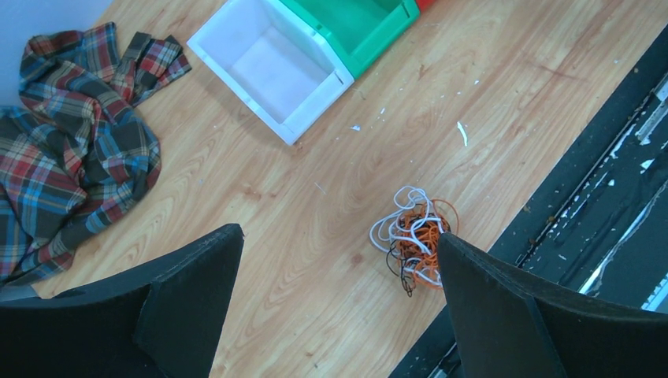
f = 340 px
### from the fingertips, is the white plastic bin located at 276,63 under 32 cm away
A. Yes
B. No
B. No

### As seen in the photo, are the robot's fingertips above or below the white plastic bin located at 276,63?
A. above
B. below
B. below

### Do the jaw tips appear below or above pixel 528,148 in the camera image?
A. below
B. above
A. below

